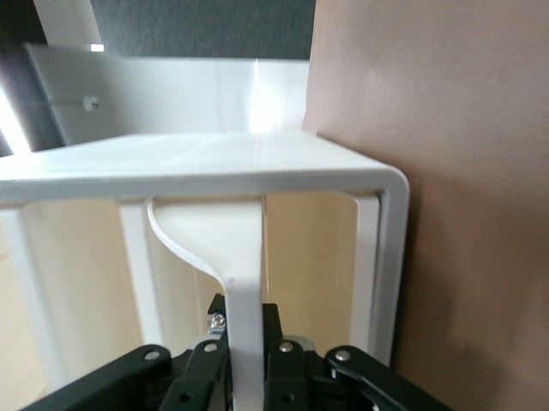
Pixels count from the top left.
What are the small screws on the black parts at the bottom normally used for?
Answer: They are normally used to fasten parts together.
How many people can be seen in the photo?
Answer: None
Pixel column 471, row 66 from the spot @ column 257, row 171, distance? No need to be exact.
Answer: Looks like 0.11 metres.
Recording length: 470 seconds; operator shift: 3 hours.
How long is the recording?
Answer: The recording is 470 seconds long.
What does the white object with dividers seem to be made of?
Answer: It seems to be made of plastic.
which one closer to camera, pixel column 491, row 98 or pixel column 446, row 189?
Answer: Pixel column 491, row 98, by the look of it.
